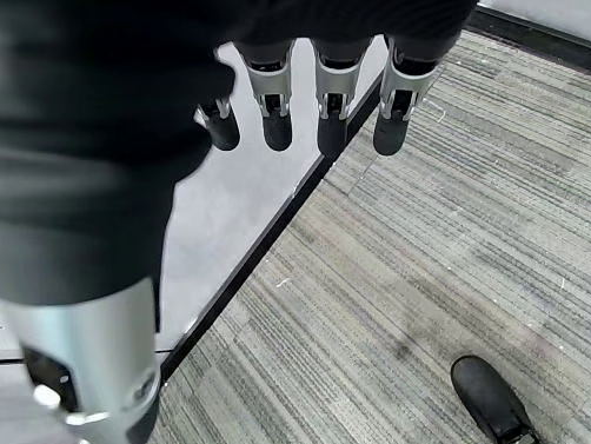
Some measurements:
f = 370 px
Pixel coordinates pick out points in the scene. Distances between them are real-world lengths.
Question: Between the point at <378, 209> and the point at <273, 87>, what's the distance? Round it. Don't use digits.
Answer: Sixty-two centimetres.

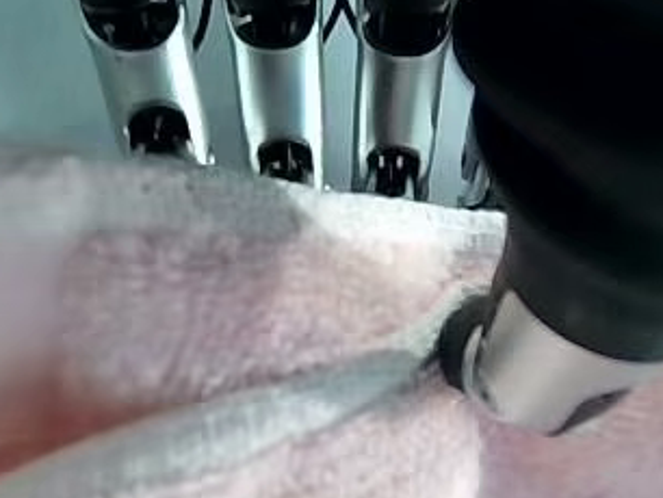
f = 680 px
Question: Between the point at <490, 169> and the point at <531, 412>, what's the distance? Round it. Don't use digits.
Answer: Four centimetres.

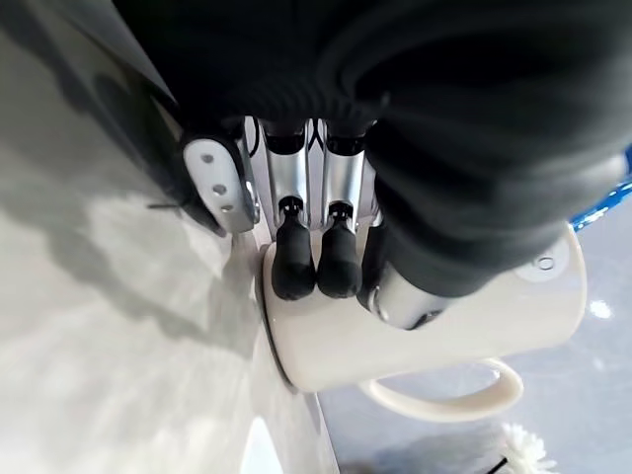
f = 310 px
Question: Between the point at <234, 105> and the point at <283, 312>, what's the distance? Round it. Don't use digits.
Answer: Ten centimetres.

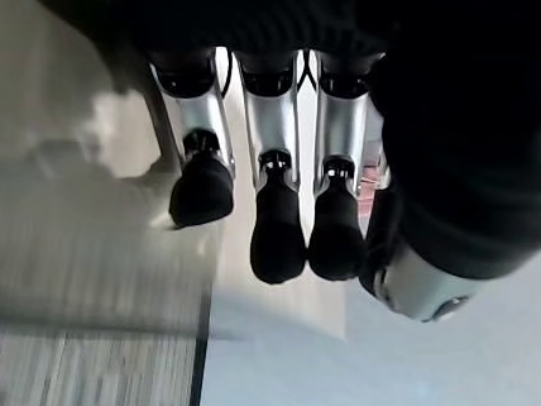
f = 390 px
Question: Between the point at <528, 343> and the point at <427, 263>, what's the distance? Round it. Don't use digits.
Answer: One hundred forty-eight centimetres.

